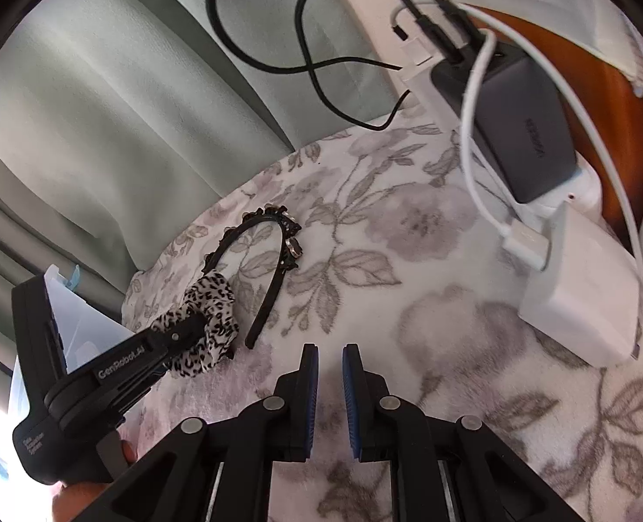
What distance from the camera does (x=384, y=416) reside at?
6.8 centimetres

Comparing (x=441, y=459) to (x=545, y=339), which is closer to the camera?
(x=441, y=459)

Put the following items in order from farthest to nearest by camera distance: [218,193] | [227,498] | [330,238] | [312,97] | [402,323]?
[218,193]
[312,97]
[330,238]
[402,323]
[227,498]

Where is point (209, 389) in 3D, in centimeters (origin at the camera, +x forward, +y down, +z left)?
(17.6, 9.7, 8.7)

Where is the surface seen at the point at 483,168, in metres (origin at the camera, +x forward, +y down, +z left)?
(0.149, -0.065, -0.108)

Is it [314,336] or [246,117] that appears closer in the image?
[314,336]

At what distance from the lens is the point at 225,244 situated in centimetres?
27.2

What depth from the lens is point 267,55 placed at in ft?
0.620

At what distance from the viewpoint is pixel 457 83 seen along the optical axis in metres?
0.073

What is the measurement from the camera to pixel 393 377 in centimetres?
11.2

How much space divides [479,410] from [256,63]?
174 mm

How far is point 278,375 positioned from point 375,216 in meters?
0.121

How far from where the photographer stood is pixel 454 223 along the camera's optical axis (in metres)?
0.140

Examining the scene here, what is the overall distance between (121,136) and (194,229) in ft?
0.583

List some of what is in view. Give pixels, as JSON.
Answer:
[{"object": "translucent plastic container", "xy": [82, 323]}]

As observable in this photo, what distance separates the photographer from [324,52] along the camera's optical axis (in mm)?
200

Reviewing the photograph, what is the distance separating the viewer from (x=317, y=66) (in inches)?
4.77

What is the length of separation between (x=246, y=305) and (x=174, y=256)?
0.820ft
